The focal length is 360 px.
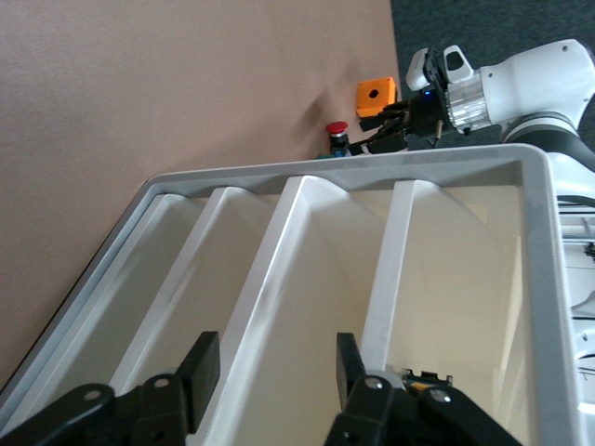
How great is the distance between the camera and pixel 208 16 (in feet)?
1.242

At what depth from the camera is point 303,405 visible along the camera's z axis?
8.32 inches

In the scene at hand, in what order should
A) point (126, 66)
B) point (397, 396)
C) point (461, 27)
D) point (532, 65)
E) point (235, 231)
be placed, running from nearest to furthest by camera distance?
point (397, 396)
point (235, 231)
point (126, 66)
point (532, 65)
point (461, 27)

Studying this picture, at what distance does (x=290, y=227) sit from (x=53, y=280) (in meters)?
0.169

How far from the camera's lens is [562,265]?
0.147 m

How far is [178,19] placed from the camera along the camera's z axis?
34.1 cm

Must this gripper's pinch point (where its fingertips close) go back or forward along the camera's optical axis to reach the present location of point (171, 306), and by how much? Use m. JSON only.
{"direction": "forward", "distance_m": 0.056}

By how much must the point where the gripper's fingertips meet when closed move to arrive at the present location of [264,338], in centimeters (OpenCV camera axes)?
(-0.9, -0.3, 2.6)

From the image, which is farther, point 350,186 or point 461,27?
point 461,27

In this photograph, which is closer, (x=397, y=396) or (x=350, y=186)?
(x=397, y=396)

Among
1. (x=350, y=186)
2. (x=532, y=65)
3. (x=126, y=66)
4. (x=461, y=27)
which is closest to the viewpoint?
(x=350, y=186)

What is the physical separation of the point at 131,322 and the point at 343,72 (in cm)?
63.6

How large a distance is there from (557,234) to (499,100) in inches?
15.18

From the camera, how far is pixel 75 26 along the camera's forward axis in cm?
25.6

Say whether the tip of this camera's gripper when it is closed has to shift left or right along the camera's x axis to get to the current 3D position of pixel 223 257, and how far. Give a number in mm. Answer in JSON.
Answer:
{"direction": "left", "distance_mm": 44}

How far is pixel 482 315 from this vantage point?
11.63 inches

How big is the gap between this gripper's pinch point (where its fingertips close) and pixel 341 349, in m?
0.037

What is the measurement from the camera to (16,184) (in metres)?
0.224

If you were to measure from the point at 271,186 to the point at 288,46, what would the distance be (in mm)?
362

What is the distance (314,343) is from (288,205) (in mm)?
91

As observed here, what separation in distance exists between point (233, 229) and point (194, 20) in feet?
0.776

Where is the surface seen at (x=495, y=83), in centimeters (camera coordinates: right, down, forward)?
(25.3, -18.7, 46.5)

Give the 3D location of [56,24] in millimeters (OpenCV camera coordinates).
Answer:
(-167, -139, 245)

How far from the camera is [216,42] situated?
38.9cm

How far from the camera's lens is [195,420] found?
0.125 metres

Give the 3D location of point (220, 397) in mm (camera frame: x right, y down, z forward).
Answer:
(-36, 76, 160)
